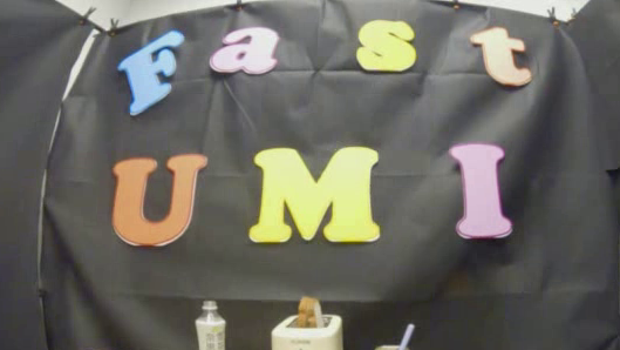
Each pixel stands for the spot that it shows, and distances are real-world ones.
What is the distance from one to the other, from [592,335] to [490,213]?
48.0 cm

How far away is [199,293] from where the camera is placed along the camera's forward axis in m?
0.879

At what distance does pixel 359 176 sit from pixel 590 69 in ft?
2.937

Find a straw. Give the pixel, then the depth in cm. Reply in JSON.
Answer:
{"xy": [404, 342], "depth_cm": 64.0}

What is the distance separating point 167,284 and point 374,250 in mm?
543

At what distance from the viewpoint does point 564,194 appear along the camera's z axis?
0.863 meters

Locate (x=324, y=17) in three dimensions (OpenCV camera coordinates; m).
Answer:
(0.024, -0.622, 1.175)

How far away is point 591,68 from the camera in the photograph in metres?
0.951

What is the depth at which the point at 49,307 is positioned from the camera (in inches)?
35.04

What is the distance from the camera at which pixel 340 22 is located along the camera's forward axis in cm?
116.0

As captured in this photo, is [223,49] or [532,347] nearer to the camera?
[532,347]

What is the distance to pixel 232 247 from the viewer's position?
914 mm

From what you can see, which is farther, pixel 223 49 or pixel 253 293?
pixel 223 49

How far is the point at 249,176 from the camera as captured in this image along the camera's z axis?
0.982m

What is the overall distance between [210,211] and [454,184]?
62.5 centimetres

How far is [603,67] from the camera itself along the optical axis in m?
0.891

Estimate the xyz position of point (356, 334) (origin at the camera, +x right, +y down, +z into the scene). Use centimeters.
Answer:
(10.4, 42.3, 80.6)

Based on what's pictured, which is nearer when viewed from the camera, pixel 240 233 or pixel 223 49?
pixel 240 233
